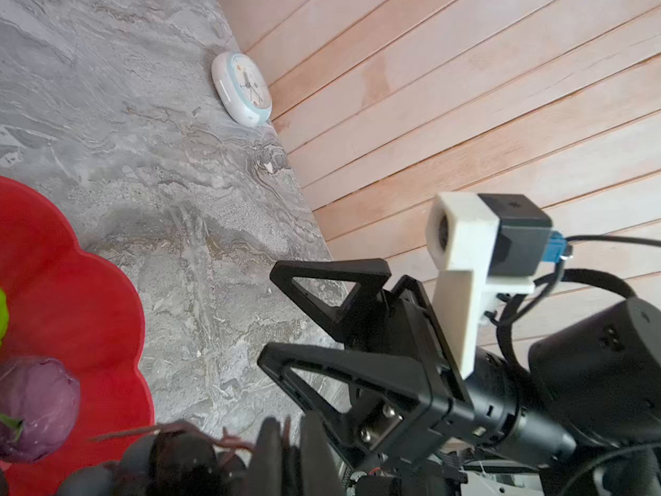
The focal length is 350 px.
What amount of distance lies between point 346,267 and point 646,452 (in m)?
0.213

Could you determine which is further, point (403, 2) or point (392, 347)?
point (403, 2)

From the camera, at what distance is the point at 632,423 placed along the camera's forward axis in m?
0.201

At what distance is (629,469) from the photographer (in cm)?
24.8

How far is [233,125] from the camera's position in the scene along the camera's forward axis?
19.72 inches

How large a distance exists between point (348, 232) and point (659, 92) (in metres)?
0.478

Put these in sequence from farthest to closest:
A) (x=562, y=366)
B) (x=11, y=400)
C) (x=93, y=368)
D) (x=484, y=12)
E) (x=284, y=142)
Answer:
(x=284, y=142) → (x=484, y=12) → (x=93, y=368) → (x=562, y=366) → (x=11, y=400)

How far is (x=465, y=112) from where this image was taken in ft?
1.922

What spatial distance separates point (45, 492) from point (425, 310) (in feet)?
0.853

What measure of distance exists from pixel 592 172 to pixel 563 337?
1.477 ft

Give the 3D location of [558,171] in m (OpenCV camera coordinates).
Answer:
(0.342, -0.111, 0.581)

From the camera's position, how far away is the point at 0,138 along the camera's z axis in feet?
0.792

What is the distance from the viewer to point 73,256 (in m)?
0.227

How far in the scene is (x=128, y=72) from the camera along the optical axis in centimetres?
36.1

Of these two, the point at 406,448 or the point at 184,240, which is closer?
the point at 406,448

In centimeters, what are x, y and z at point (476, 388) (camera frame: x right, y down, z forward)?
(8.4, 7.6, 22.5)

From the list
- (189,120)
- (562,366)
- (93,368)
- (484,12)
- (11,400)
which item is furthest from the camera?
(484,12)

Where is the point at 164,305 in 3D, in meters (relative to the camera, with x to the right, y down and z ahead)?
(-0.162, 0.052, 0.331)

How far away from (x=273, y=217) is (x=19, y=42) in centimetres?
33.8

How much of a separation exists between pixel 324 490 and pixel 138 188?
1.129 feet

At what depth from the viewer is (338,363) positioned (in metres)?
0.181

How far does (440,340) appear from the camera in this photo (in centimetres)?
21.8

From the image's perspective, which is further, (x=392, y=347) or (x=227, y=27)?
(x=227, y=27)
